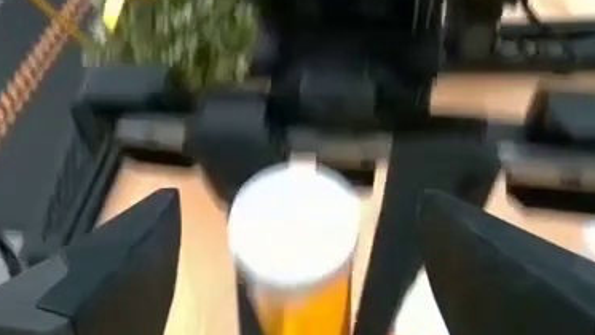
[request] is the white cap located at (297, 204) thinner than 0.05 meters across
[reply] Yes.
